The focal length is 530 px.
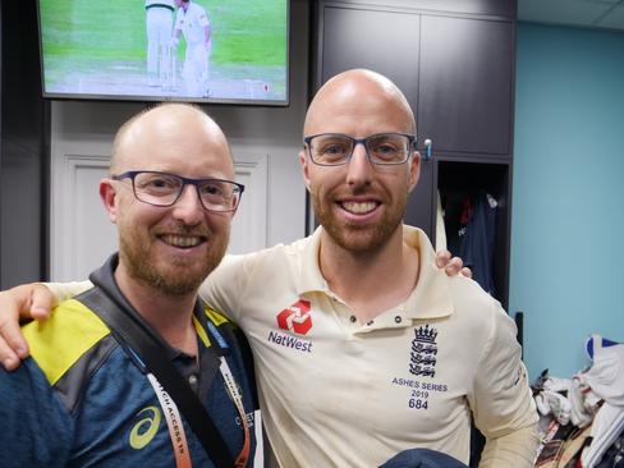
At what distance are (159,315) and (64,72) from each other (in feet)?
7.02

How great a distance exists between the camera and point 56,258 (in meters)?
3.07

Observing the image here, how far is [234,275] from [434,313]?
1.59 ft

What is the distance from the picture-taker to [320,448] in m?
1.08

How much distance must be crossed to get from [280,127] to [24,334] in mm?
2401

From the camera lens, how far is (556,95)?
355 centimetres

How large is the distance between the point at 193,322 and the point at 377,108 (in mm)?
591

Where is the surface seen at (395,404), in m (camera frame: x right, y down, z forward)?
(0.17, 0.35, 1.08)

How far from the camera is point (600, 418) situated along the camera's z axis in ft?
9.43

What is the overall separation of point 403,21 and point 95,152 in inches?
72.2

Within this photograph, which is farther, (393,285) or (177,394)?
(393,285)

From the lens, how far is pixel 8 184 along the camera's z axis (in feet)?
8.66

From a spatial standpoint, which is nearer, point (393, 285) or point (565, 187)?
point (393, 285)

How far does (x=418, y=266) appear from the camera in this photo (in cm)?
127

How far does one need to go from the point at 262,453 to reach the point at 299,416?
7.5 inches

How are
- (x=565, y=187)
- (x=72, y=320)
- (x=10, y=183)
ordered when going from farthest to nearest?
(x=565, y=187) > (x=10, y=183) > (x=72, y=320)

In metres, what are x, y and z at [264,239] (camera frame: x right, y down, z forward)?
(-0.28, 0.03, 3.14)

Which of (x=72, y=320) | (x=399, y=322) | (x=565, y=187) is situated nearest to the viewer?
(x=72, y=320)

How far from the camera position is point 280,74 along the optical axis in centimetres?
279

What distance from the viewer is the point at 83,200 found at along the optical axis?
121 inches

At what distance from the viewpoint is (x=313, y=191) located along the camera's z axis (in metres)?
1.15

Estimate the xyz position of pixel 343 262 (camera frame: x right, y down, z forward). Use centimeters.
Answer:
(7, 6, 119)

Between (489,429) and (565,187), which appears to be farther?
(565,187)
